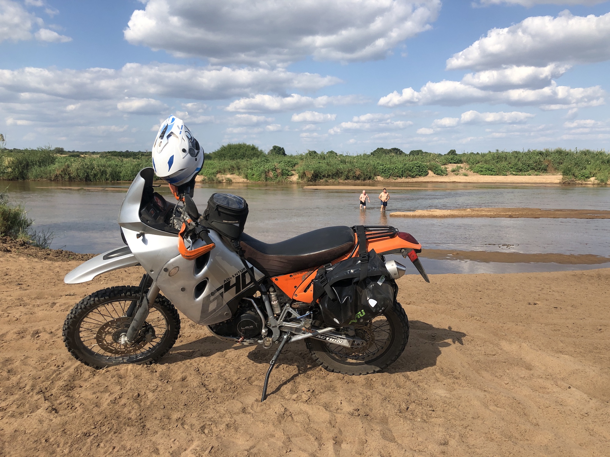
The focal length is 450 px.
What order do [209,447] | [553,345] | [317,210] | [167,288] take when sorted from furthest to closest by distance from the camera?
[317,210], [553,345], [167,288], [209,447]

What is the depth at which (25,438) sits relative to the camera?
299 cm

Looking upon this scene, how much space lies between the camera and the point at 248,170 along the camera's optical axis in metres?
55.1

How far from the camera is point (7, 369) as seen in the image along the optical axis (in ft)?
12.9

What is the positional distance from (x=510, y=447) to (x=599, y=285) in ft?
17.8

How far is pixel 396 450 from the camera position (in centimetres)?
288

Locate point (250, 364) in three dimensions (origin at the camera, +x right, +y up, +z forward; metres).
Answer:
(-0.49, -1.25, 4.11)

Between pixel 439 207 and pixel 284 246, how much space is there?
21932mm

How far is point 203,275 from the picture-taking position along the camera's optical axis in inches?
137

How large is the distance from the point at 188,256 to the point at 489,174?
5787 centimetres

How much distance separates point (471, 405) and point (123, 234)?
2990 mm

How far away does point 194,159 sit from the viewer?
11.1 ft

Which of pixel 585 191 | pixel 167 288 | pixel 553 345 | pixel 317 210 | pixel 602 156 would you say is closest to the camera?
pixel 167 288

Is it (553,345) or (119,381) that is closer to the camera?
(119,381)

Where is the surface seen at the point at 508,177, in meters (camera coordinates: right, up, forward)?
(24.31, 6.06, 53.72)

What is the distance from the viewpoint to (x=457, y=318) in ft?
18.2

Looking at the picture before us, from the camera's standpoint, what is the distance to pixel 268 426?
3158mm

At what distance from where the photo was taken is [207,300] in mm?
3523

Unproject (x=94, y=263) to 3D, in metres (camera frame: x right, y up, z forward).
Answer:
(-1.68, -0.28, 3.60)

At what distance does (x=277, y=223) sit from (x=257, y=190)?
2145 cm

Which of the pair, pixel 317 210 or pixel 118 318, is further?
pixel 317 210

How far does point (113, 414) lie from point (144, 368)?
0.64m
